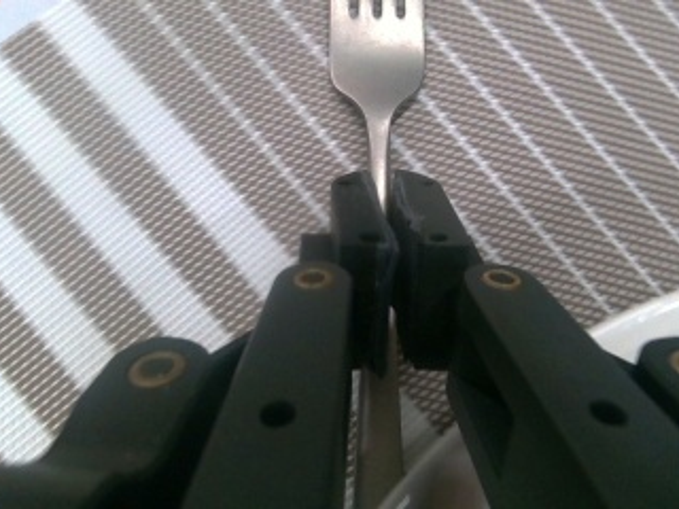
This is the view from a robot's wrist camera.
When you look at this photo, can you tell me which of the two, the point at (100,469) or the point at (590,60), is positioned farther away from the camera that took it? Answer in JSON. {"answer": "point at (590,60)"}
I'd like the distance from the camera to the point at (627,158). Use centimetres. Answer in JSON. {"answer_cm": 11.1}
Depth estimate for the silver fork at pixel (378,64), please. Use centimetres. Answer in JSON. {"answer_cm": 10.6}
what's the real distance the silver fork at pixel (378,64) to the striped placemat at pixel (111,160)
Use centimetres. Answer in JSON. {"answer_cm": 6.7}
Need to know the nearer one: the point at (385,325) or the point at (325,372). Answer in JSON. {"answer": "point at (325,372)"}
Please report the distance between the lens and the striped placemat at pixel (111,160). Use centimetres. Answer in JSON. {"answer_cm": 11.0}
